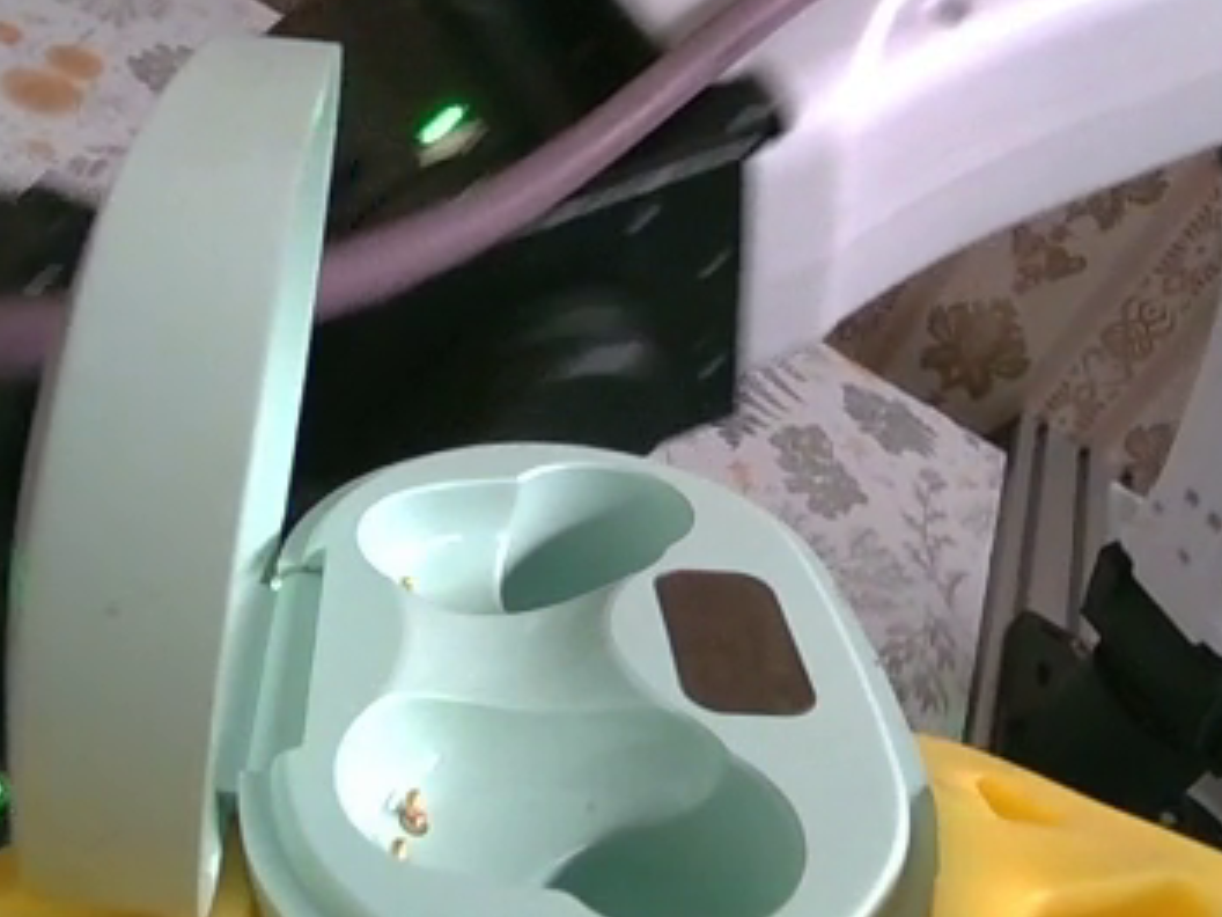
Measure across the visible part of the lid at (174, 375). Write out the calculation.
Actual size ~ 4.6 cm
Edge pixels: (87, 902), (230, 42)
Size in the image = sqrt((230 - 87)**2 + (902 - 42)**2) = 872 px
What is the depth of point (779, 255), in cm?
20.1
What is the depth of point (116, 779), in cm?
6.2
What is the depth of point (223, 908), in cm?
6.8
